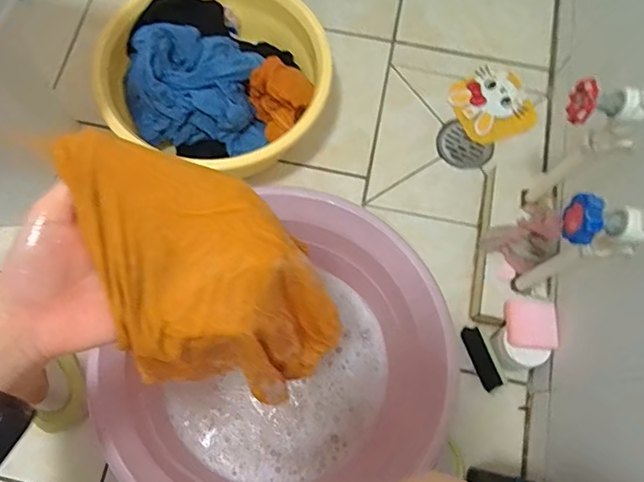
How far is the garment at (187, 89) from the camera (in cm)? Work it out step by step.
Opposite edges: (129, 59), (264, 59)
Actual span ≈ 22.0 cm
Span in pixels = 264 - 129 = 135 px
Focal length ≈ 480 px
Depth = focal length · actual span / span in pixels = 480 · 22.0 / 135 = 78.2 cm
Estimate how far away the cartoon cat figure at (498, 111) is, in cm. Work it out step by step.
Opposite edges: (478, 69), (516, 135)
Actual span ≈ 14.6 cm
Span in pixels = √((516 - 478)² + (135 - 69)²) = 76 px
Depth = focal length · actual span / span in pixels = 480 · 14.6 / 76 = 92.2 cm
